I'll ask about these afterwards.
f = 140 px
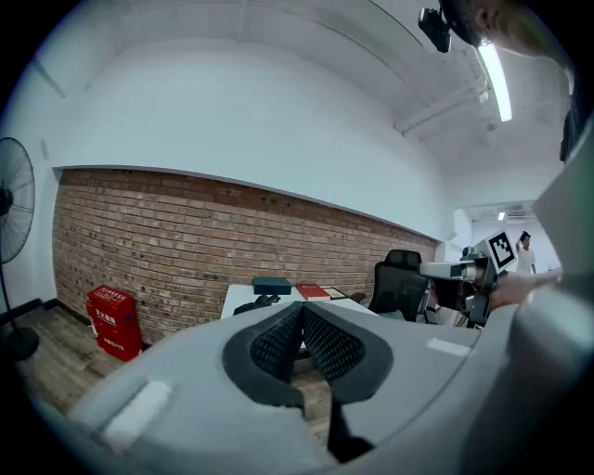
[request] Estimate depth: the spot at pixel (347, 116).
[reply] ~106.9 cm.
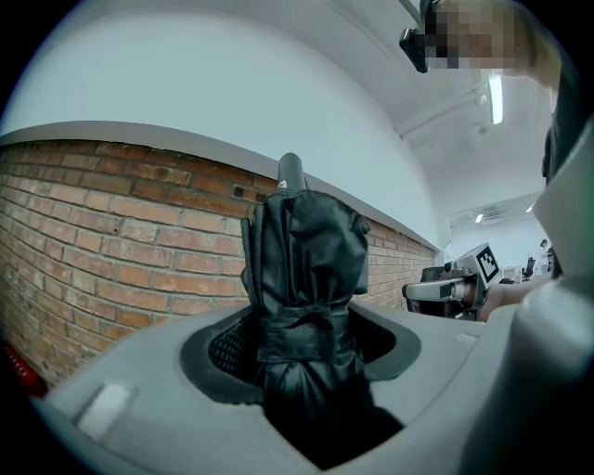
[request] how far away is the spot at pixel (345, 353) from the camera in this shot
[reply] ~7.7 cm.
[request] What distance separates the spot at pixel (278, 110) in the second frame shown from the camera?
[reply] ~36.9 cm.
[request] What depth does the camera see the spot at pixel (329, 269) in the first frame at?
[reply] ~117.9 cm.
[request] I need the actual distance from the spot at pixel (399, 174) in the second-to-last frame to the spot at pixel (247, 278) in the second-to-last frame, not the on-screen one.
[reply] ~187.6 cm.
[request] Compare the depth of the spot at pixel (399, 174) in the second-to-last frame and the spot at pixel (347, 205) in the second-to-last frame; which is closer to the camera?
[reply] The spot at pixel (347, 205) in the second-to-last frame.
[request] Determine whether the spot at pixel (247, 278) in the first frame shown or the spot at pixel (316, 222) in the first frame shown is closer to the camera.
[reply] The spot at pixel (247, 278) in the first frame shown.
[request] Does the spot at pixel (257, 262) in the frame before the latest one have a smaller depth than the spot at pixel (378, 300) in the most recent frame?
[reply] No.
